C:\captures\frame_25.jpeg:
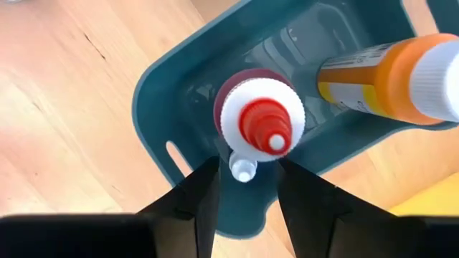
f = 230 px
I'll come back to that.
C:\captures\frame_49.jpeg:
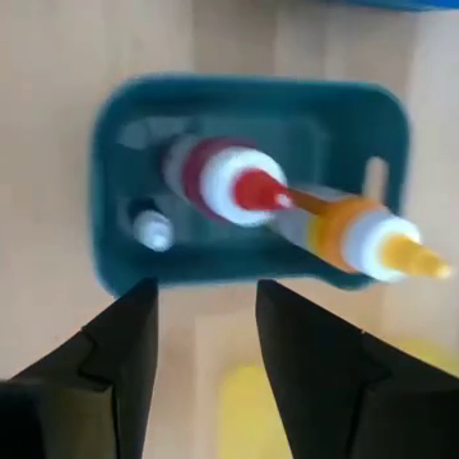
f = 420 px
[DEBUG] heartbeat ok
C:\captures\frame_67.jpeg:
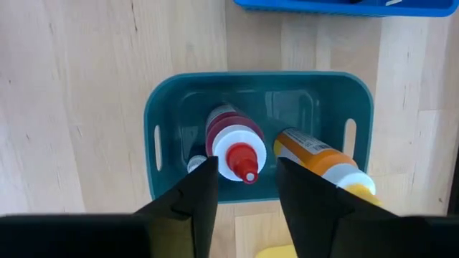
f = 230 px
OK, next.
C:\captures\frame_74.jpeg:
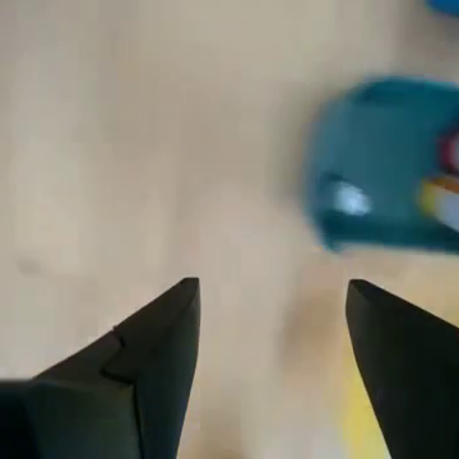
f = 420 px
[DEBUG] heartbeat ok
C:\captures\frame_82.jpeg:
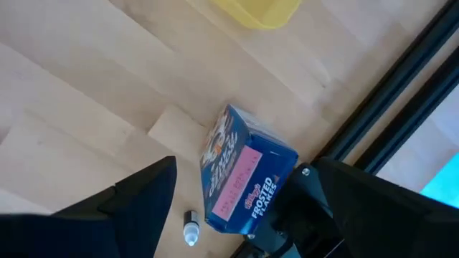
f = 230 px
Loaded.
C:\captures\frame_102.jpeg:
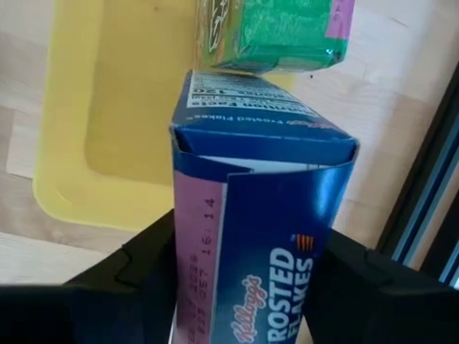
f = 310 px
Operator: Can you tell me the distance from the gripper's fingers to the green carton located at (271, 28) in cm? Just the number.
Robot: 6.5
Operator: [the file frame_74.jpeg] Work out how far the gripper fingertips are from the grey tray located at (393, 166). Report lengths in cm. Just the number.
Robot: 21.7
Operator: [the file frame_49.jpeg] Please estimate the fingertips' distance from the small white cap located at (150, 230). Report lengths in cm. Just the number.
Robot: 9.7
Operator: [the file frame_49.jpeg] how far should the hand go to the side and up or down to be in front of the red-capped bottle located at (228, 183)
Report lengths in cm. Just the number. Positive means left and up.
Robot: [-0.9, +1.9]
